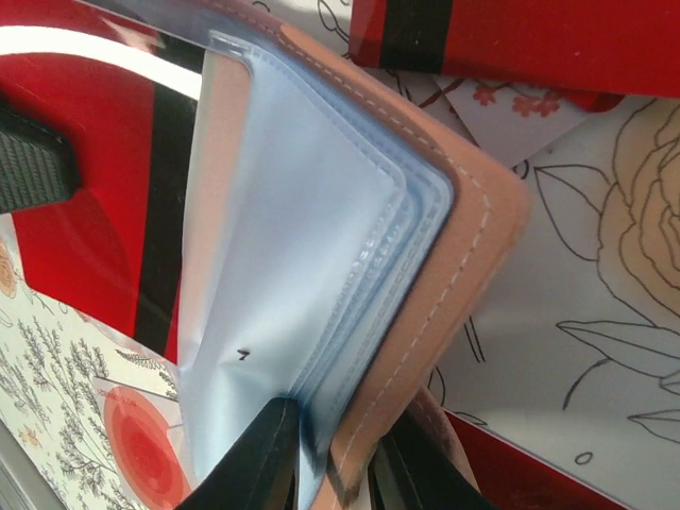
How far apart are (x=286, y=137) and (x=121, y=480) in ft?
0.587

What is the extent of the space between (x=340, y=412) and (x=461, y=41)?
0.060m

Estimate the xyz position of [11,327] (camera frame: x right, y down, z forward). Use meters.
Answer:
(-0.159, 0.035, 0.216)

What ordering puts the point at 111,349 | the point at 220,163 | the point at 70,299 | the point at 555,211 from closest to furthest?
1. the point at 555,211
2. the point at 220,163
3. the point at 70,299
4. the point at 111,349

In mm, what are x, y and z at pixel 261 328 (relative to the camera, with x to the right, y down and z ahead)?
(-15, 14, 86)

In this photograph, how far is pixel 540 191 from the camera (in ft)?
0.224

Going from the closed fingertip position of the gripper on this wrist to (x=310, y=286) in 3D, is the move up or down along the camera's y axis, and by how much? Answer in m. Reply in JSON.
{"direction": "up", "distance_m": 0.030}

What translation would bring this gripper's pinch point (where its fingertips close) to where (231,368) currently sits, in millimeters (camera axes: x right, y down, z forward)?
(-23, -11, 1)

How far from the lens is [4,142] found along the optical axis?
0.090m

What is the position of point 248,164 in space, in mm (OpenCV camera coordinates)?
(-17, -17, 83)

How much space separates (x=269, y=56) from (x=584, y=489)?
0.089 m

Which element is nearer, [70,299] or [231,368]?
[231,368]

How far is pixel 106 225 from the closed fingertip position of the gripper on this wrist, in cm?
7.3

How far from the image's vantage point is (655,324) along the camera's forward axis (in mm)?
64

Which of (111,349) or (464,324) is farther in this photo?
(111,349)

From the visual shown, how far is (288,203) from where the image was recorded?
7.6cm

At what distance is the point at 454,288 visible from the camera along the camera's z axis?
0.059 meters

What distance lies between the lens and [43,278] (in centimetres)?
12.4

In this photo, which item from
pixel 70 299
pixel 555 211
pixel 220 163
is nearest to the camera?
pixel 555 211

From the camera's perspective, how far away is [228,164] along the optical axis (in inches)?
3.46

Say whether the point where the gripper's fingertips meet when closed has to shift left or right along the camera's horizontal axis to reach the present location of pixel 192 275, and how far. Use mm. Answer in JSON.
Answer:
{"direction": "left", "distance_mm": 35}

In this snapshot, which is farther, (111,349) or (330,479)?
(111,349)

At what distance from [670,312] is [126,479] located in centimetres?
19.8

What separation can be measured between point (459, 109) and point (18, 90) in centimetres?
8.8

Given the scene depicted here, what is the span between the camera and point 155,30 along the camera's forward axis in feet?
0.282

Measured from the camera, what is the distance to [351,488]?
7.9cm
